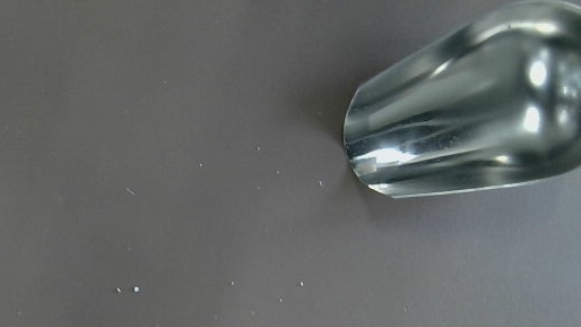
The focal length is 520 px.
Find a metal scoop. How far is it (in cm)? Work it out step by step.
Position in the image: (479, 102)
Edge pixels: (466, 25), (484, 190)
Size in pixels = √((484 - 466)² + (190 - 25)²) = 166 px
Real size ≈ 9.4 cm
Depth = focal length × real size / size in pixels = 520 × 9.4 / 166 = 29.4 cm
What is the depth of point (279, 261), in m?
0.33
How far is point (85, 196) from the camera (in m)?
0.33
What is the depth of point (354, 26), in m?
0.33
